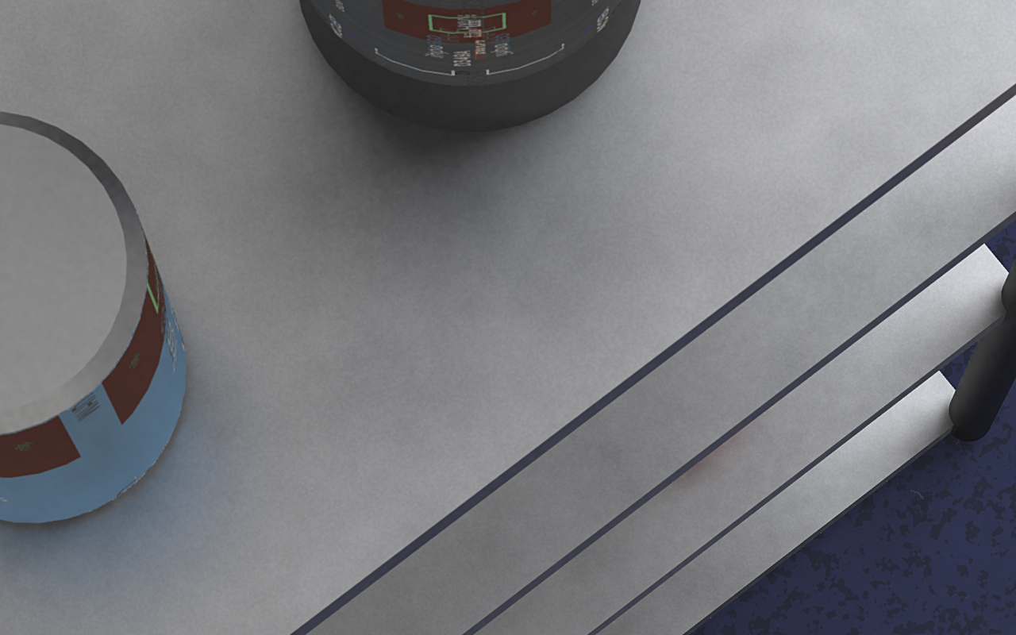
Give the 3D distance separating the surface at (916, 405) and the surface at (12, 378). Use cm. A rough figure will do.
Approx. 72 cm.
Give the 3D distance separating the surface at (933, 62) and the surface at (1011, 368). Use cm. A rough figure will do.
Approx. 45 cm.
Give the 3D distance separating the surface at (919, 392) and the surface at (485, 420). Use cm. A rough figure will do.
Approx. 59 cm.
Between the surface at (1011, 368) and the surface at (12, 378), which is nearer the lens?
The surface at (12, 378).
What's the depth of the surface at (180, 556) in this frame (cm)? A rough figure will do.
Approx. 99 cm.
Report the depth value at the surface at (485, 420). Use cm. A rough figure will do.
Approx. 99 cm.
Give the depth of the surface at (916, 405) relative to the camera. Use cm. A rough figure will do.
Approx. 156 cm.
